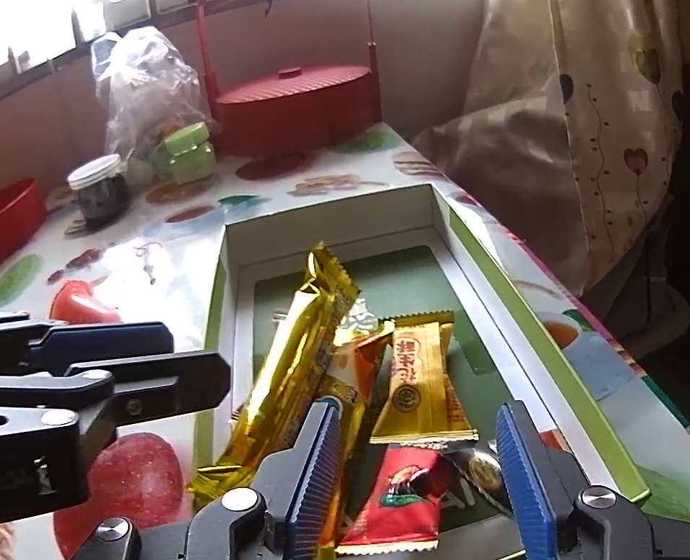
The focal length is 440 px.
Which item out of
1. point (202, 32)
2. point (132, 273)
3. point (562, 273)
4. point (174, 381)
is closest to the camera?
point (174, 381)

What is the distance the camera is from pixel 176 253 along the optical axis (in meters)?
0.356

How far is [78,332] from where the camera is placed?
142 mm

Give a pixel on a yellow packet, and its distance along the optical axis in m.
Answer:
(420, 378), 0.178 m

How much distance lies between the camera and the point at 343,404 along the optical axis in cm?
17.5

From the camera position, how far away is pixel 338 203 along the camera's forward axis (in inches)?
11.72

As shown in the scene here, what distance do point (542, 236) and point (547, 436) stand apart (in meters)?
0.502

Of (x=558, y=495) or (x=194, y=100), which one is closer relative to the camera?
(x=558, y=495)

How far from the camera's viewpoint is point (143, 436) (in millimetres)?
205

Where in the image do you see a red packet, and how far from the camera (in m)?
[398,497], 0.131 m

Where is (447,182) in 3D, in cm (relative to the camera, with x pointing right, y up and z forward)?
(9.0, 8.8, 38.2)

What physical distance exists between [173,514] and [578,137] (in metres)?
0.634

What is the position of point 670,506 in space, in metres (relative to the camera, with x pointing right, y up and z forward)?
(0.125, -0.090, 0.122)

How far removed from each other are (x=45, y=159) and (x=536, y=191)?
0.822 metres

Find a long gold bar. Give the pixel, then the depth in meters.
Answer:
[297,360], 0.185 meters

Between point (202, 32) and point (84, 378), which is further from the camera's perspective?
point (202, 32)

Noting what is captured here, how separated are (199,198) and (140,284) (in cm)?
14.9

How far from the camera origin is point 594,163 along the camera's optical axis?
542 mm

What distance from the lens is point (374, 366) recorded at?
0.196m

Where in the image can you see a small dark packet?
(481, 471)

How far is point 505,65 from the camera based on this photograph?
665 mm
